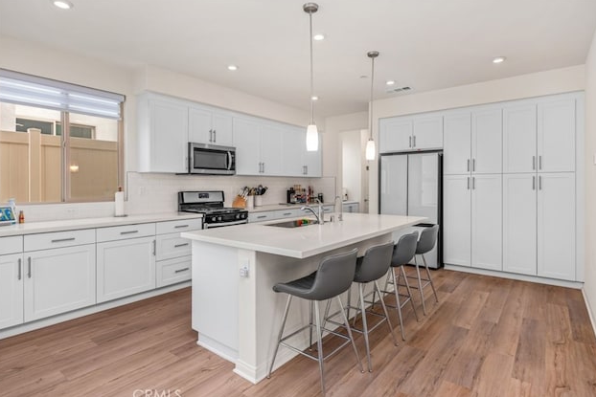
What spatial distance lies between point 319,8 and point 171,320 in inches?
115

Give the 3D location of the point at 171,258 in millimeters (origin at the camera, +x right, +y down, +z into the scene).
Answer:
(-1413, 677, 3836)

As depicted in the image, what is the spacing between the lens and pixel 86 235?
313cm

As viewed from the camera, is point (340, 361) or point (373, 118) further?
point (373, 118)

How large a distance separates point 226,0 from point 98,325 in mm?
2896

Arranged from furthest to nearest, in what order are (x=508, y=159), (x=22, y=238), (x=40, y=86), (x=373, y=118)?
1. (x=373, y=118)
2. (x=508, y=159)
3. (x=40, y=86)
4. (x=22, y=238)

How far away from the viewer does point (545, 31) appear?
3040 mm

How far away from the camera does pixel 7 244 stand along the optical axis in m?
2.68

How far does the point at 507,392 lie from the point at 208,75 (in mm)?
4204

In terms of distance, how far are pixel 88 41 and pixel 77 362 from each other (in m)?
2.84

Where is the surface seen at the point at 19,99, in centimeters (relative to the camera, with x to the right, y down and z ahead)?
(-267, -95, 330)

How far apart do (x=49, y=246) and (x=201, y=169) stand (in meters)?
1.89

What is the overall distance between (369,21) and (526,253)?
11.3ft

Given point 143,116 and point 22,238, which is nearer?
point 22,238

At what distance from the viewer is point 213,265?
248 centimetres

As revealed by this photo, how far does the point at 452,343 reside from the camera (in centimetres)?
264

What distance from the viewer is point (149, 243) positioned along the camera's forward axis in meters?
3.60

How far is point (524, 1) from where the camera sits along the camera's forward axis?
2.57 m

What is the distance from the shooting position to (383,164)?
5.28 meters

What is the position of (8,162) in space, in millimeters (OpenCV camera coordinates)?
(-2749, -345, 3261)

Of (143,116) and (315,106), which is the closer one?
(143,116)

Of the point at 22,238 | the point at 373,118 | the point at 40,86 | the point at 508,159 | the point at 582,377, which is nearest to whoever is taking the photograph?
the point at 582,377

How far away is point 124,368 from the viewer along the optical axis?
7.55 feet
